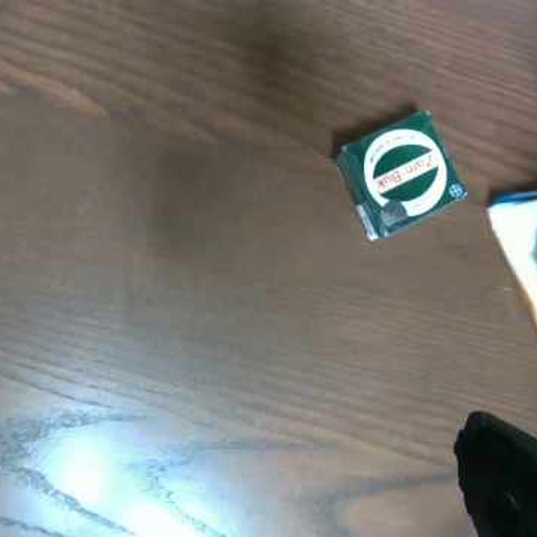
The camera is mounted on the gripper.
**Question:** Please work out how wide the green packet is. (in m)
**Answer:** 0.065 metres.

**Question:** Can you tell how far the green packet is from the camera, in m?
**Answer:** 0.306 metres.

